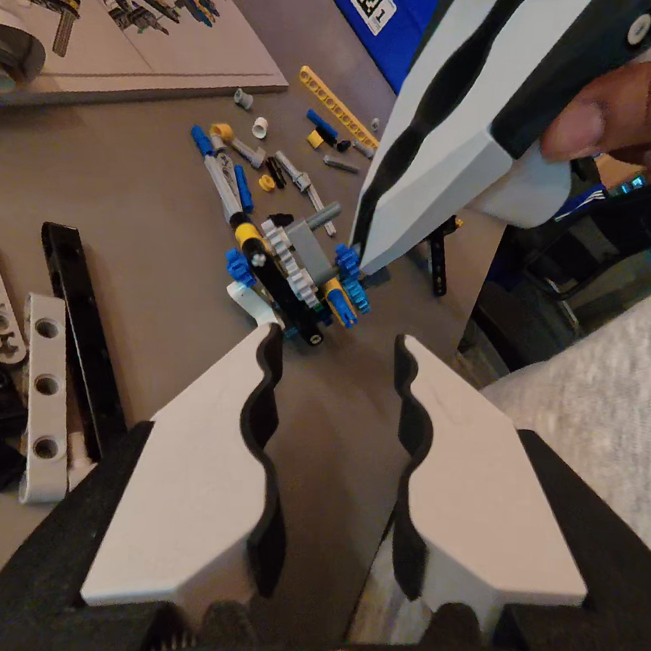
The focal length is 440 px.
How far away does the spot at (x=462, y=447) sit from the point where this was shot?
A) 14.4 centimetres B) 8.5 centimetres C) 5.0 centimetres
B

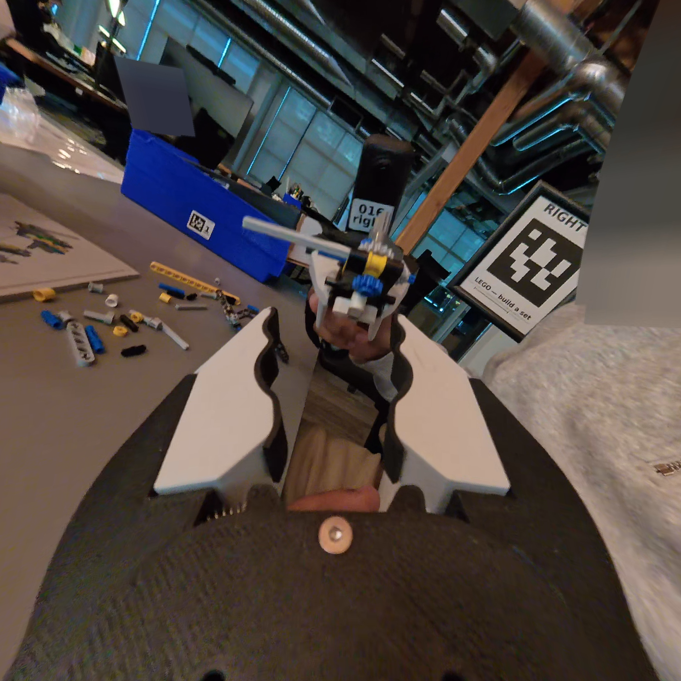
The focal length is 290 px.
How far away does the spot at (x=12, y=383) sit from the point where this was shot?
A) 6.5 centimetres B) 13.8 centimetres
B

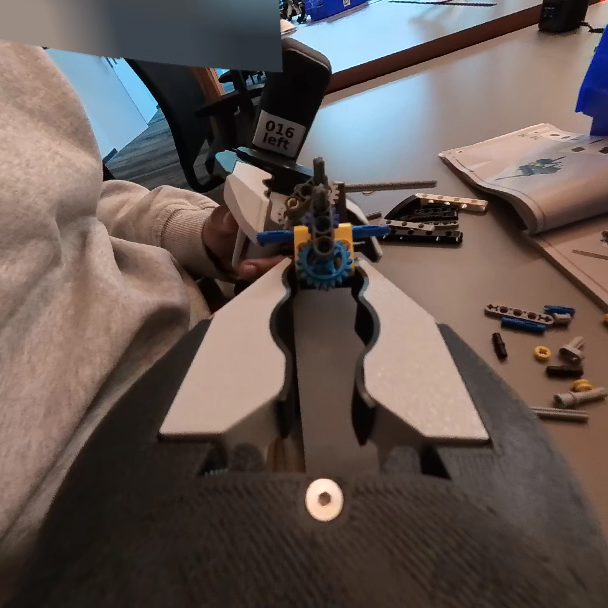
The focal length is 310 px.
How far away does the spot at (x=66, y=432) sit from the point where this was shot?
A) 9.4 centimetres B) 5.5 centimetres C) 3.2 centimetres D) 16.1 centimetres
D

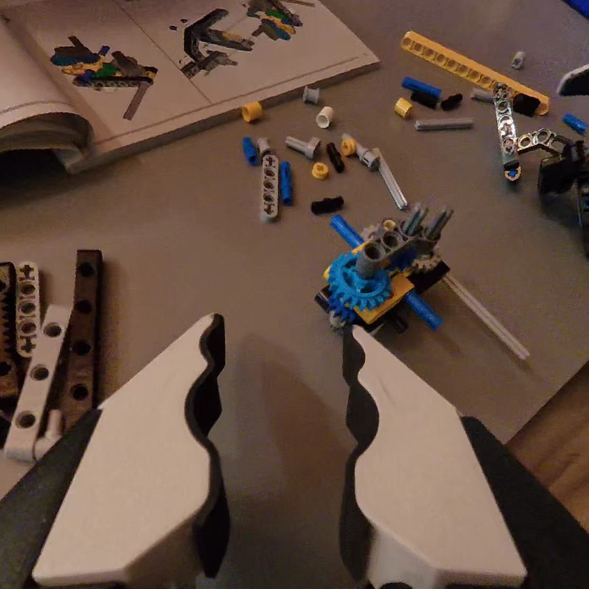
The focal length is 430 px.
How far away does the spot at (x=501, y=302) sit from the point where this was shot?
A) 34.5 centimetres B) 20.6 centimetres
B

